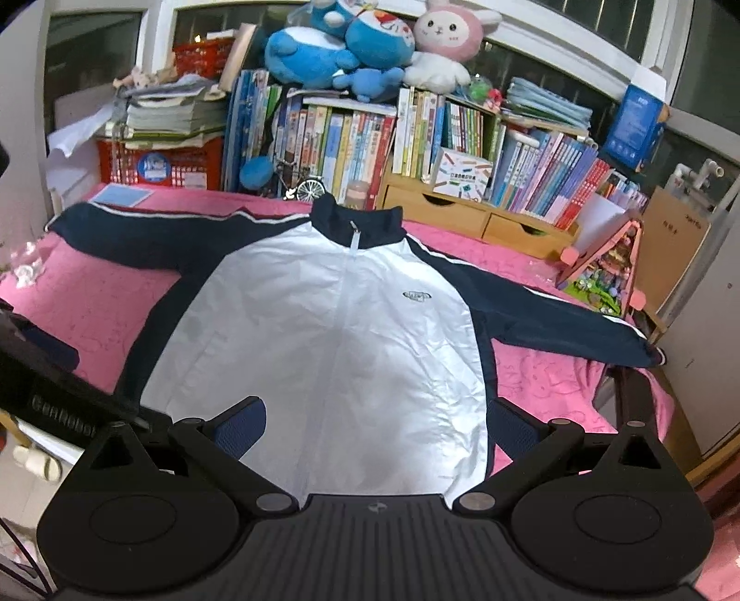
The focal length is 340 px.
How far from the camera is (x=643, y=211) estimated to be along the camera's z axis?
0.623m

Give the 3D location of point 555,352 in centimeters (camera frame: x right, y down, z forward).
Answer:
(28.7, 5.5, 50.6)

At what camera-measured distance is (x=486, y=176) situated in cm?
66.4

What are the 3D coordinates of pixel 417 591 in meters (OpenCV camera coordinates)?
(0.005, 0.037, 0.036)

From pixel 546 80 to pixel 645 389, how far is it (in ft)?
2.502

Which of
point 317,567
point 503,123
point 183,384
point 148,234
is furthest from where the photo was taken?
point 503,123

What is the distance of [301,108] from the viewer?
60.5 cm

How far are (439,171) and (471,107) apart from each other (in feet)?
0.569

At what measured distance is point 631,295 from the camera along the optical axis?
1.872ft

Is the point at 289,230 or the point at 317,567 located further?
the point at 289,230

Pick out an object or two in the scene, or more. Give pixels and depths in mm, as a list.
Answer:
- red crate (157, 162): 608 mm
- pink stand (606, 258): 589 mm

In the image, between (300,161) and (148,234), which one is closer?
(148,234)

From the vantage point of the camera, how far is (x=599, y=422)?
0.405 m

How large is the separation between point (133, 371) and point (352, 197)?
1.829 ft

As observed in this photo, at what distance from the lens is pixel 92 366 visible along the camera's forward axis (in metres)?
0.302

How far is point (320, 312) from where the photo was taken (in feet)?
1.452

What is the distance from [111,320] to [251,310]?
7.84 inches

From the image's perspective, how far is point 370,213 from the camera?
0.667 m
